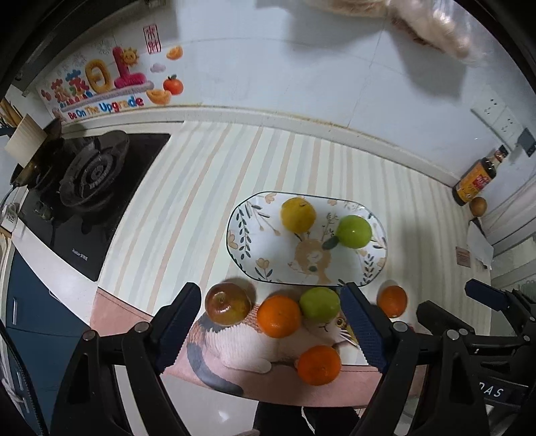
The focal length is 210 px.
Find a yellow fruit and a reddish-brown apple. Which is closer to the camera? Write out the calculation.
Yellow fruit: at (297, 214), depth ≈ 30.7 cm
Reddish-brown apple: at (228, 303), depth ≈ 25.2 cm
Compare the depths: 25.2 < 30.7
Answer: reddish-brown apple
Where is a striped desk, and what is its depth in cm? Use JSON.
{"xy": [187, 202], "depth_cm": 37.6}
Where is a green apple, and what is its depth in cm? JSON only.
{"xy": [354, 231], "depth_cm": 30.4}
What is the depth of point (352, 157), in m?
0.448
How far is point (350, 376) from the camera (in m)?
0.256
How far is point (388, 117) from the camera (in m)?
0.362
